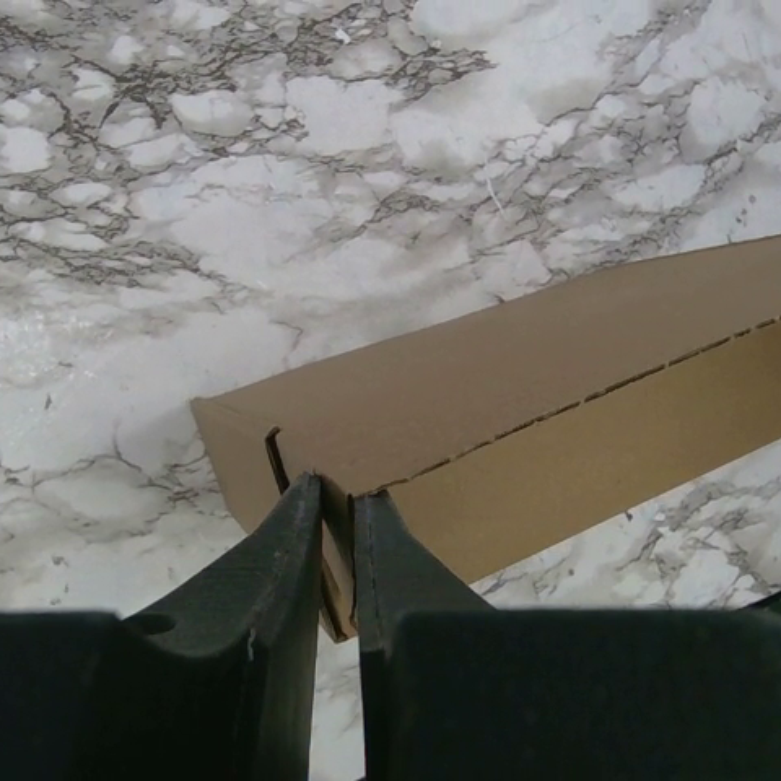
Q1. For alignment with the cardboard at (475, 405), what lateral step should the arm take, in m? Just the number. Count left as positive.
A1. -0.03

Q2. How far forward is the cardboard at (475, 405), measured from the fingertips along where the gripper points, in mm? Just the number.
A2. 27

